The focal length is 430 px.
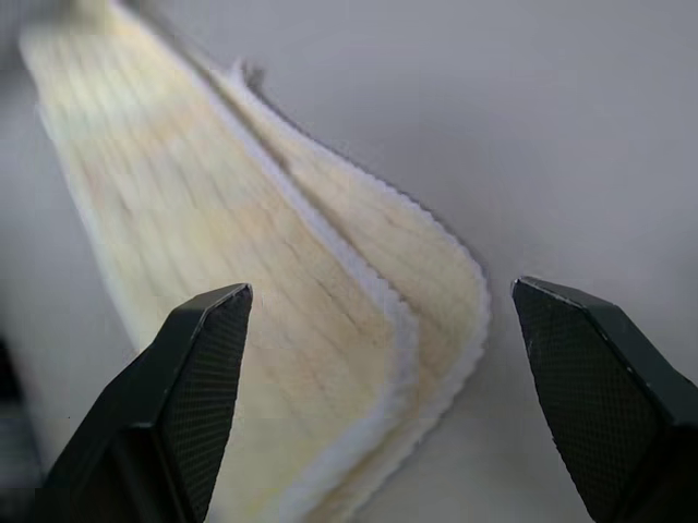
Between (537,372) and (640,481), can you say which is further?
(537,372)

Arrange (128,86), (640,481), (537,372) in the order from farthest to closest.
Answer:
1. (128,86)
2. (537,372)
3. (640,481)

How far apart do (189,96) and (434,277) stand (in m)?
0.211

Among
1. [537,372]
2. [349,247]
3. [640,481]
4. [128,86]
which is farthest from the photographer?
[128,86]

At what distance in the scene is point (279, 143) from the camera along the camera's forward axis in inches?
9.41

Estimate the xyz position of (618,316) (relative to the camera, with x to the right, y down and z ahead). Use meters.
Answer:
(0.047, 0.010, 0.072)

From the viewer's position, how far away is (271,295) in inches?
7.56

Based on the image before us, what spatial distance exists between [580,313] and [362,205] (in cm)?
13.6

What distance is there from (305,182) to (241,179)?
3.9 centimetres

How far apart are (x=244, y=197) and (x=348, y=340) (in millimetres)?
101

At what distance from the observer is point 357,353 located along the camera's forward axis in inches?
6.61

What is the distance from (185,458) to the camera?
6.3cm

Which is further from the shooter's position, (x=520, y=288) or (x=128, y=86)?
(x=128, y=86)

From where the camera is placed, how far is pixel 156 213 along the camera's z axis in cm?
24.2

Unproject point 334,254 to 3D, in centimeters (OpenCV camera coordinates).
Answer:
(-0.4, -0.3, 19.3)

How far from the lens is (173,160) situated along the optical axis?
0.255m

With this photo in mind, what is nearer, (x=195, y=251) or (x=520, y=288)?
(x=520, y=288)

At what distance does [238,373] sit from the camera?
0.302 feet

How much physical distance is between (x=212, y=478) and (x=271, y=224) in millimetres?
150

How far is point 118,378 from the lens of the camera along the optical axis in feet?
0.209

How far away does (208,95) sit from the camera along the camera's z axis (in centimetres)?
27.7

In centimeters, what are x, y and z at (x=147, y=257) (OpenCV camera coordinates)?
(-10.5, -0.1, 23.0)

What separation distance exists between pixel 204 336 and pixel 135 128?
0.260 meters
